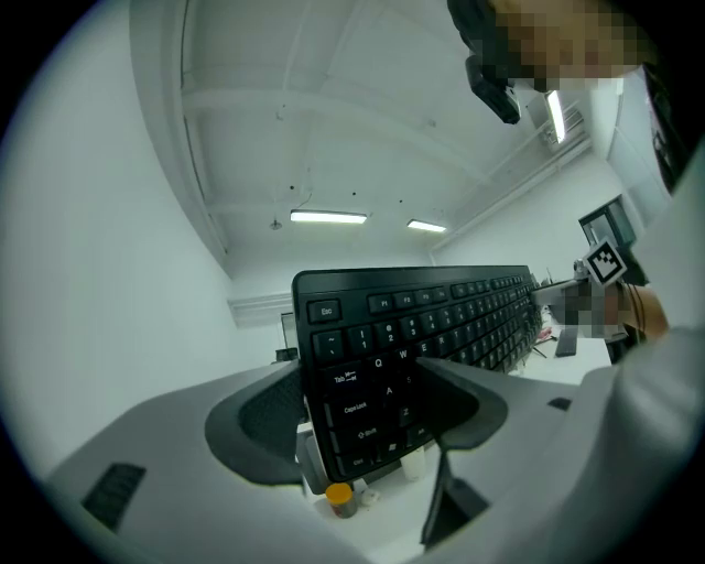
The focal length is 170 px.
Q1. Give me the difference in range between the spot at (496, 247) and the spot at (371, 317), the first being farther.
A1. 308 centimeters

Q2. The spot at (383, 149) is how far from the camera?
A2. 206 centimeters

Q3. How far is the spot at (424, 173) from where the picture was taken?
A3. 263 centimeters

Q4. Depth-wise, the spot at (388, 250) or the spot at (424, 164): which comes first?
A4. The spot at (424, 164)

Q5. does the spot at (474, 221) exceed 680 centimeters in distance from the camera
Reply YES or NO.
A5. NO

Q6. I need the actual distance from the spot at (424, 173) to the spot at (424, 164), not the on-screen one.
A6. 21 centimeters

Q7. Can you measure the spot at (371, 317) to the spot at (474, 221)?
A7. 460 centimeters

